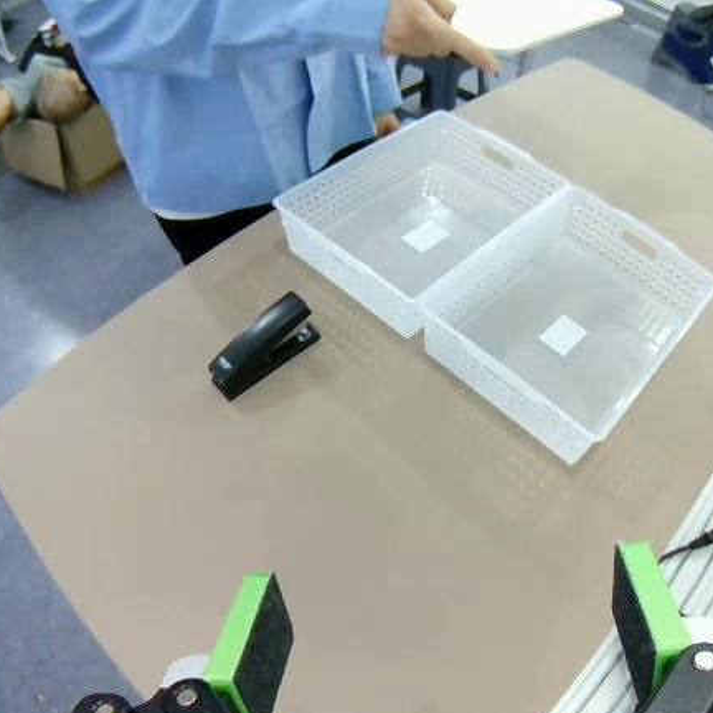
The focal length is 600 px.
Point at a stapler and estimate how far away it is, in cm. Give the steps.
Location: (263, 345)
Endpoints: (211, 381), (309, 311)
Apparent size = √((309 - 211)² + (381 - 311)²) = 120 px
Actual size ≈ 11.7 cm
Distance = focal length × actual size / apparent size = 600 × 11.7 / 120 = 58.5 cm
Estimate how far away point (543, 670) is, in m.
0.463
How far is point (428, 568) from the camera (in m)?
0.505
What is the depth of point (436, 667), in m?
0.461
